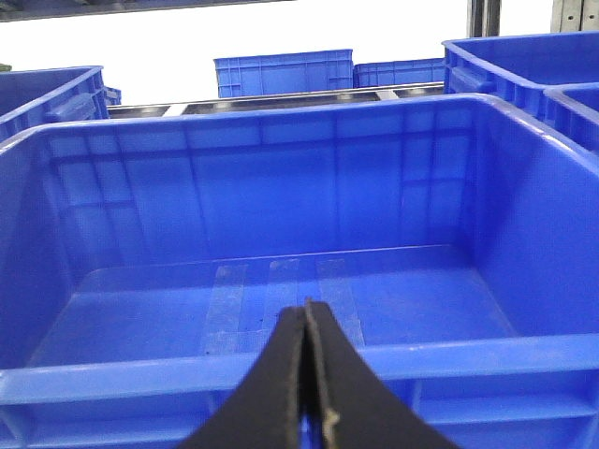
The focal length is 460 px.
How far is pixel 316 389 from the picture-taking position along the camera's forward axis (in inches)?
3.40

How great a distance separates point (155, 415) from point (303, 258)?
11.51 inches

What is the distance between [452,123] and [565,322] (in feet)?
0.640

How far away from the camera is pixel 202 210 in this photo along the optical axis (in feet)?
1.468

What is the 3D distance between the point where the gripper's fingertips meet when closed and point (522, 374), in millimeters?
107

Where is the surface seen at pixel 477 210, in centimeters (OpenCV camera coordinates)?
(15.9, -0.4, 42.1)

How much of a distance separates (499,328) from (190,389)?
0.926ft

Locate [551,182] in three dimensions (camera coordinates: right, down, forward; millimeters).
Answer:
(164, -21, 305)

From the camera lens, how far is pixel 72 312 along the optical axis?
1.374 ft

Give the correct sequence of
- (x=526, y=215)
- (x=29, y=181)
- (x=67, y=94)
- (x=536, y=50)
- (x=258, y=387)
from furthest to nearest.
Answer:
(x=536, y=50) > (x=67, y=94) > (x=29, y=181) > (x=526, y=215) > (x=258, y=387)

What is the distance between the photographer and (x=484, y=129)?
0.399 meters

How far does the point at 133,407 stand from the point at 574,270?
25.9cm

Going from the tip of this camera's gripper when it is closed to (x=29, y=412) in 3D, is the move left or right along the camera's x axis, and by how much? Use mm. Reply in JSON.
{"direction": "left", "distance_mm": 108}

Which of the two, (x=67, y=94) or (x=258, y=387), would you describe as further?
(x=67, y=94)

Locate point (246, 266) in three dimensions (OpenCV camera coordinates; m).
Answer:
(-0.057, 0.052, 0.463)

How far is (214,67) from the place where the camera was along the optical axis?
4.120 feet

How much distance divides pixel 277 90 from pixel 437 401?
1161 millimetres

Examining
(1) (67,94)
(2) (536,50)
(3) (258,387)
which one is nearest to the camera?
(3) (258,387)

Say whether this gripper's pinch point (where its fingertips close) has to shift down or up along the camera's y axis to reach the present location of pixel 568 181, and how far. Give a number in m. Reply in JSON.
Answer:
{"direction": "up", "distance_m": 0.052}

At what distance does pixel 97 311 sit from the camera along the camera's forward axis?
0.419 m

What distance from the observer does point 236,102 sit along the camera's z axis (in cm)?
98.6

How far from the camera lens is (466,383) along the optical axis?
0.177 m

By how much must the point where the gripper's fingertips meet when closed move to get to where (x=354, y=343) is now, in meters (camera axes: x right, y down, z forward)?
(0.040, 0.070, 0.246)

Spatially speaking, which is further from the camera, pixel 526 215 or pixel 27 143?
pixel 27 143

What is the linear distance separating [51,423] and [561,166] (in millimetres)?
308

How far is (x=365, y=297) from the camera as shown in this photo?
1.342 ft

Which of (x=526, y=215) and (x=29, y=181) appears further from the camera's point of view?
(x=29, y=181)
